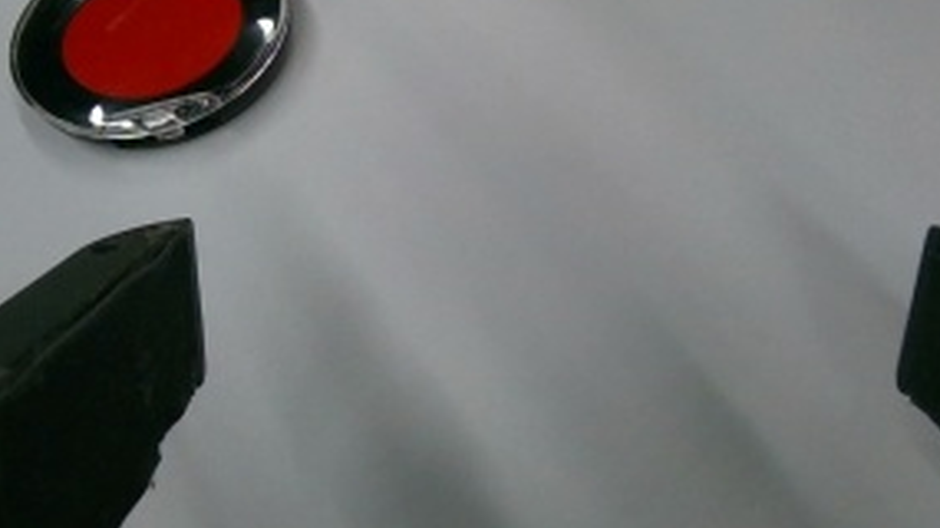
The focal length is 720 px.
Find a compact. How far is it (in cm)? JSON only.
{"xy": [150, 31], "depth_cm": 16.0}
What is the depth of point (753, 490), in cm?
11.4
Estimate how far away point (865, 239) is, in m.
0.136
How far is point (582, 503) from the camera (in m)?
0.114
